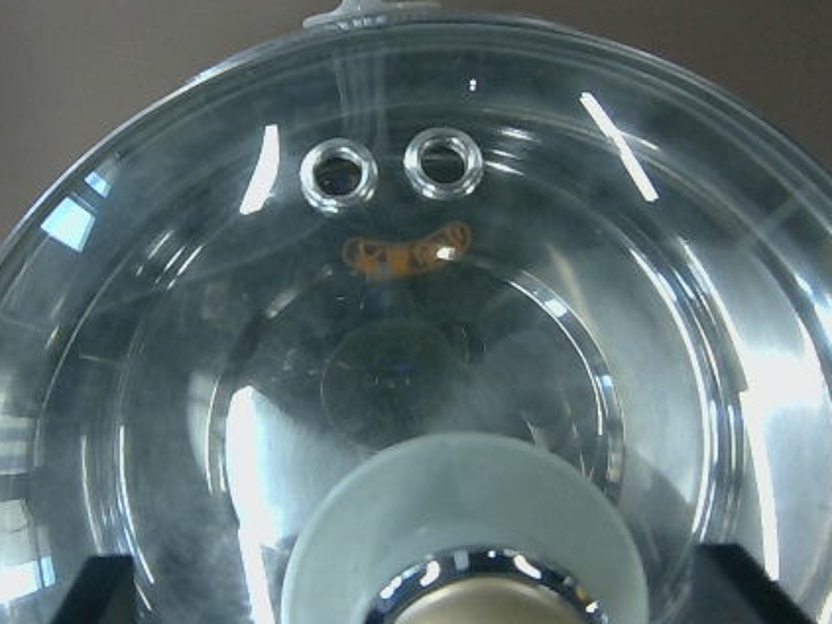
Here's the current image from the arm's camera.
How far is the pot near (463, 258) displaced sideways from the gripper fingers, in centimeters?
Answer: right by 2.4 centimeters
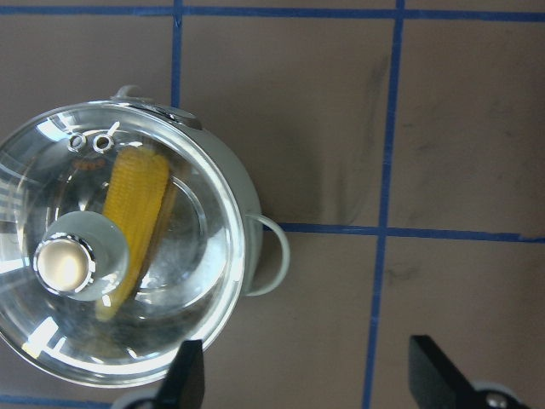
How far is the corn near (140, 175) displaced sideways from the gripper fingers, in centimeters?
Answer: left by 13.5 centimeters
